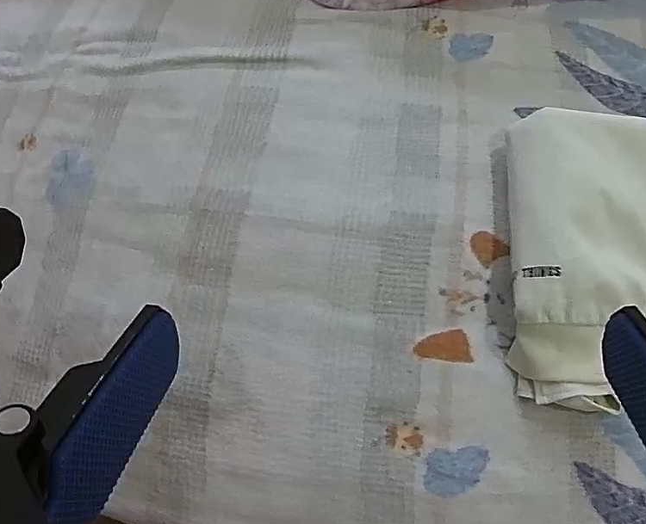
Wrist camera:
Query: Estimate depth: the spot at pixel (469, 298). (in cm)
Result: Roughly 57.0 centimetres.
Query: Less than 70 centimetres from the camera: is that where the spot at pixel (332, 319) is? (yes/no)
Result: Yes.
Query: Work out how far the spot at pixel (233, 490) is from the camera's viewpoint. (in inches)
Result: It's 20.8 inches away.
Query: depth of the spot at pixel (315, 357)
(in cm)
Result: Its depth is about 56.6 centimetres.
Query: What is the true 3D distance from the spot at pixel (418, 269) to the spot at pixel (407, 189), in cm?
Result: That's roughly 10.1 centimetres.
